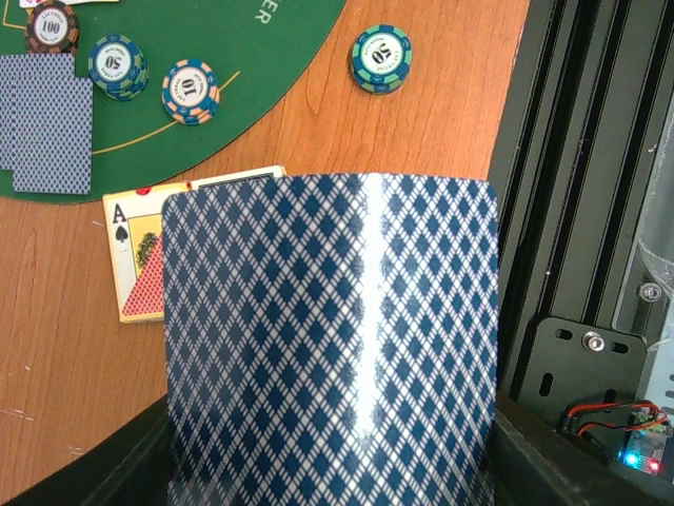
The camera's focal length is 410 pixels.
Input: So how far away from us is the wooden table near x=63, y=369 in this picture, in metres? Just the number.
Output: 0.319
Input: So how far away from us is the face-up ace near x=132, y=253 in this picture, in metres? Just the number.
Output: 0.289
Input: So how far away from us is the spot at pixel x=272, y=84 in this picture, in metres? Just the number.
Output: 0.294
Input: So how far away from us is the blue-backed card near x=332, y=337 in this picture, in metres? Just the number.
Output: 0.059
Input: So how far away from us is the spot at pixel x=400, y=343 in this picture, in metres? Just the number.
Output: 0.061
